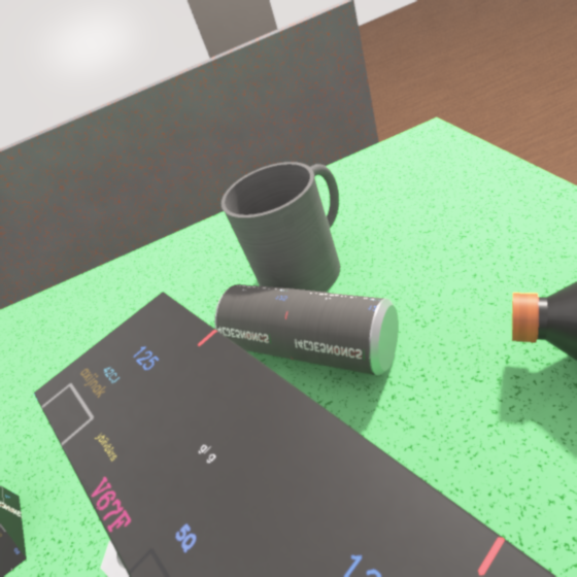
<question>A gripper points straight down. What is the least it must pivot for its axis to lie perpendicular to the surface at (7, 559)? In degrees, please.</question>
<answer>50</answer>
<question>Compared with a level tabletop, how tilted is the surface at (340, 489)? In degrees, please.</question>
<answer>0</answer>
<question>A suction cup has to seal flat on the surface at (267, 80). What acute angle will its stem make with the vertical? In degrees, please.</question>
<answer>90</answer>
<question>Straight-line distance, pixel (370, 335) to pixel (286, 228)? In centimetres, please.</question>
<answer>11.0</answer>
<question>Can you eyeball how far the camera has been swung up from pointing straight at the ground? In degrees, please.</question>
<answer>50</answer>
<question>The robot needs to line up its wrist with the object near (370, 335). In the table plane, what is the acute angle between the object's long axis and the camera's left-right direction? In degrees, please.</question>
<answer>25</answer>
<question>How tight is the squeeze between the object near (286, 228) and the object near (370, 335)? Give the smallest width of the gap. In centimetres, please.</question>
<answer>1.4</answer>
